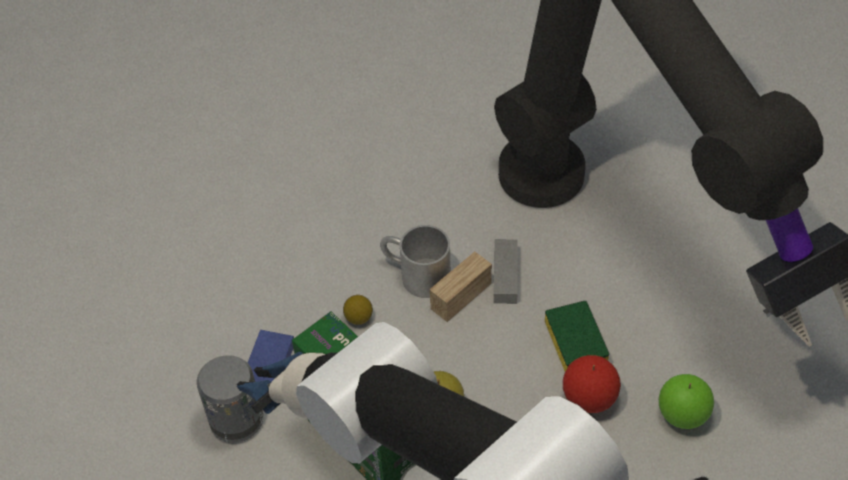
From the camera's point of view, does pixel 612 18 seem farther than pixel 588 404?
Yes

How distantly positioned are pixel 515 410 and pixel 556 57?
1.574ft

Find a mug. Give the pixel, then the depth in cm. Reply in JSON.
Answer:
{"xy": [421, 251], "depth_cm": 192.8}

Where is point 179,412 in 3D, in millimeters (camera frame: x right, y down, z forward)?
(-335, 236, 1800)

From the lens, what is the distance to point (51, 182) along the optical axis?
6.772 feet

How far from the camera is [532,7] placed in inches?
89.52

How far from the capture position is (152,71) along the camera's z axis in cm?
220.9

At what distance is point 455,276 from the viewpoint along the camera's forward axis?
1865 millimetres

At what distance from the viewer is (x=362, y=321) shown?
1.857m

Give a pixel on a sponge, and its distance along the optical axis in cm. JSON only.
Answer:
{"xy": [575, 332], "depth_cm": 182.5}

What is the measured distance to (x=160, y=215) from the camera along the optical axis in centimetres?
201.6

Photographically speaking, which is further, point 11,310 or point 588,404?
point 11,310

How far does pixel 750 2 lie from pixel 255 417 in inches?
44.93

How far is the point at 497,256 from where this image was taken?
1.915 meters

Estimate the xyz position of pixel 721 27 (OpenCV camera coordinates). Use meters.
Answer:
(0.505, -0.361, 2.228)

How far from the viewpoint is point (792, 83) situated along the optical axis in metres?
2.142

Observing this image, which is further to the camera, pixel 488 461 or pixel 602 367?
pixel 602 367

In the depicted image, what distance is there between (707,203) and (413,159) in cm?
45.9

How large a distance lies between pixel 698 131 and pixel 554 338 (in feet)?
1.556
